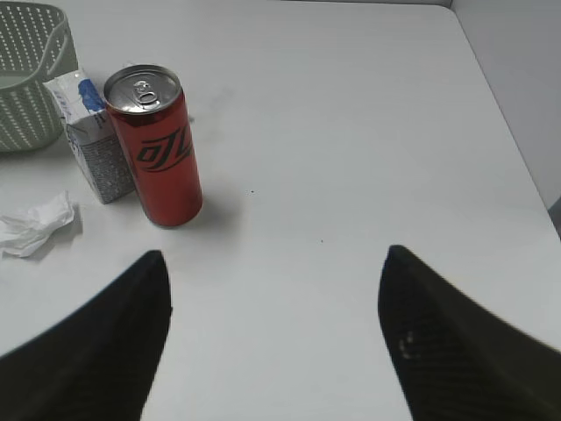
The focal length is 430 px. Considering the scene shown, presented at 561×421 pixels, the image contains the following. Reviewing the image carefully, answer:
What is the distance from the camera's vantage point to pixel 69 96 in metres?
0.36

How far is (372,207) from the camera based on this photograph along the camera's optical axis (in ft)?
1.35

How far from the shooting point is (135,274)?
10.2 centimetres

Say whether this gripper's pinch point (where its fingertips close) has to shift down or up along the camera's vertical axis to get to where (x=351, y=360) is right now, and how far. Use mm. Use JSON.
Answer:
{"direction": "down", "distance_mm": 98}

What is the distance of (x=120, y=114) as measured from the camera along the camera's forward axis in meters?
0.30

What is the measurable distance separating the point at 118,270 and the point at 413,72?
0.41 m

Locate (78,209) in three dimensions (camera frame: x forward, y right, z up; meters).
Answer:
(0.418, -0.197, -0.014)

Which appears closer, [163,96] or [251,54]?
[163,96]

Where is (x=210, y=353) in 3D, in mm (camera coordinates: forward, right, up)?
(328, -54, -121)

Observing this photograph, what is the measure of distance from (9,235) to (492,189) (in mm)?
449

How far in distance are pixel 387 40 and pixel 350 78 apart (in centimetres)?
10.0

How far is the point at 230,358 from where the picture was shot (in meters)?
0.33

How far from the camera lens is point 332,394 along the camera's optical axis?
1.008 ft

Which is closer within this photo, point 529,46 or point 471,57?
point 529,46

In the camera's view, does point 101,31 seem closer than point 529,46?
No

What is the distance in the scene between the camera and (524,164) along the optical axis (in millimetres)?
442

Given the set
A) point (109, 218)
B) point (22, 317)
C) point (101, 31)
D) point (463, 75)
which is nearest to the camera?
point (22, 317)

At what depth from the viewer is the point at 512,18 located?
0.48 meters

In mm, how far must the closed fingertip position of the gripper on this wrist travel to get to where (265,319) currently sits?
234

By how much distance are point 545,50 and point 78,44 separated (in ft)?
1.87

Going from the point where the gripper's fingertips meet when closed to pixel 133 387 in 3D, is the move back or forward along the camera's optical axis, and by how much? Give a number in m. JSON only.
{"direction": "back", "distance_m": 0.027}

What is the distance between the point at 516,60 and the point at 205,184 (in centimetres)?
36.0

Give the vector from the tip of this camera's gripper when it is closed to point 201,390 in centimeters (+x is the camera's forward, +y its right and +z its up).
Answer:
(19.0, -5.7, -11.5)

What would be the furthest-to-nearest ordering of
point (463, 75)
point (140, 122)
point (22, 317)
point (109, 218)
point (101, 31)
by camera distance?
point (101, 31)
point (463, 75)
point (109, 218)
point (22, 317)
point (140, 122)

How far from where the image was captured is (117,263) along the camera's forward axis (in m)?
0.38

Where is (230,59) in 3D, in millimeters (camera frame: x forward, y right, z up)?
(569, -68, 179)

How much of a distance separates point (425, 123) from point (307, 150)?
0.457ft
